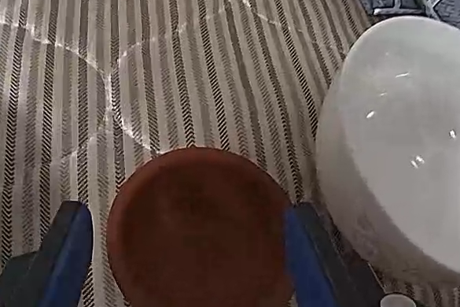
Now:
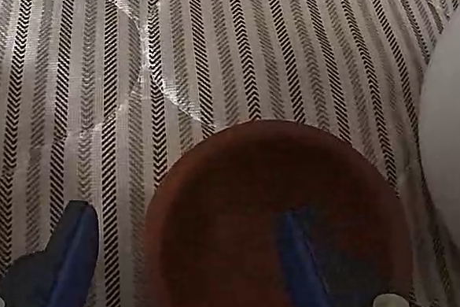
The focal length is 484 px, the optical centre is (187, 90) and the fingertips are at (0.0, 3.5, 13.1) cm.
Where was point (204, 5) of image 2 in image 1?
[153, 60]
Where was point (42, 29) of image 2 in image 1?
[30, 80]
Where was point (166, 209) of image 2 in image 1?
[125, 208]
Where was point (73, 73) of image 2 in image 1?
[55, 113]
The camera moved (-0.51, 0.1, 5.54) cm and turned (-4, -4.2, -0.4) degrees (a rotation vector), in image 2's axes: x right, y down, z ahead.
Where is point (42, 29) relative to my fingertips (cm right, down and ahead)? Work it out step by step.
In image 1: (30, 80)
Lens distortion: too large to triangulate
Estimated depth: about 16.6 cm
Right of the camera: about -5.1 cm
Down from the camera: about -2.2 cm
From the fingertips = (right, down, depth) - fingertips = (-5.1, -2.2, 16.6) - (0.0, 3.5, 13.1) = (-5.1, -5.7, 3.5) cm
Would the fingertips close on that exact spot? no
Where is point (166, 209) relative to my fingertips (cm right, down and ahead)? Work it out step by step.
In image 1: (125, 208)
Lens distortion: small
Without the rotation = (125, 208) rotated by (4, 4.2, 0.4) degrees = (161, 172)
Parallax in y = 172 - 209 = -37 px
Pixels from centre = 172 - 90 = 82 px
Depth = (focal length * move down - pixels from centre * move ahead) / parallax = (484 * 0.1 - 82 * 5.54) / (-37) = (48.4 - 454.28) / (-37) = -405.88 / (-37) = 11.0 cm
Right of the camera = (x - centre x) * depth / focal length = (166 - 187) * 11.0 / 484 = -0.5 cm
Down from the camera = (y - centre y) * depth / focal length = (209 - 90) * 11.0 / 484 = 2.7 cm
From the fingertips = (right, down, depth) - fingertips = (-0.5, 2.7, 11.0) - (0.0, 3.5, 13.1) = (-0.5, -0.8, -2.1) cm
Would the fingertips close on that exact spot? maybe
